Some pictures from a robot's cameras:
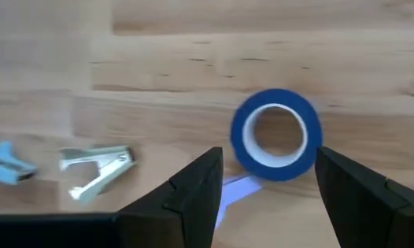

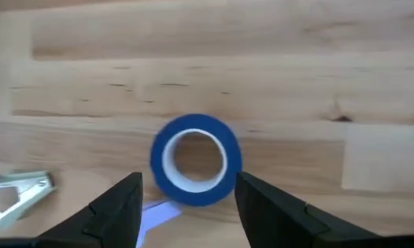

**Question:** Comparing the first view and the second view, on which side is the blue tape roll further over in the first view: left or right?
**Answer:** Right

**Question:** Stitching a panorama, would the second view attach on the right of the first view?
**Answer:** Yes

